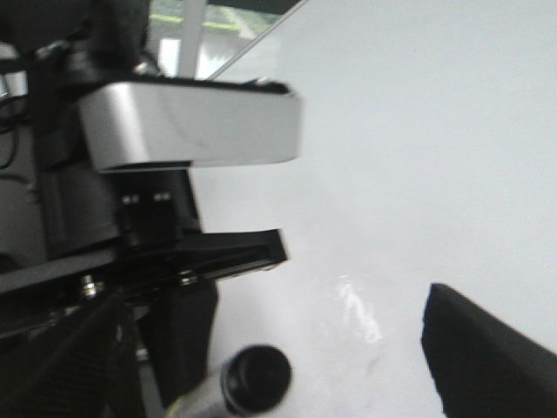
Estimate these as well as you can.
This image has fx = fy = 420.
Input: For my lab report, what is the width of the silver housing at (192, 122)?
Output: That'd be about 2.5 cm.
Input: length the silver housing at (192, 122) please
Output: Roughly 6.9 cm.
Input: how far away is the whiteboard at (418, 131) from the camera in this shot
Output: 43.7 cm from the camera.
